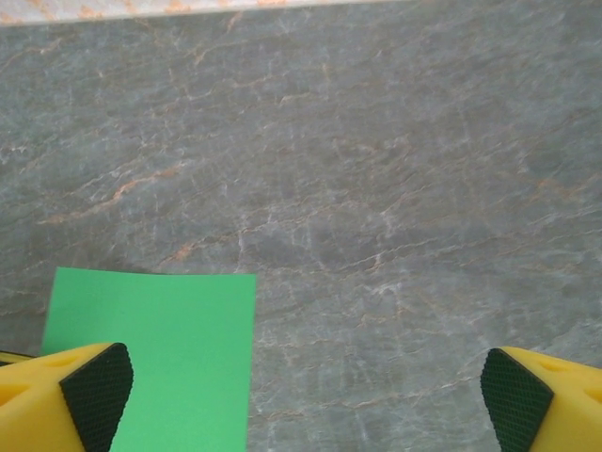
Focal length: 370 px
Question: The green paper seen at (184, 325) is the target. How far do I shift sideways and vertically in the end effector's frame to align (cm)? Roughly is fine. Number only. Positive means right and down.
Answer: -11, 17

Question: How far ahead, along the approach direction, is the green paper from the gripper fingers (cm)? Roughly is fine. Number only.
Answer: 20

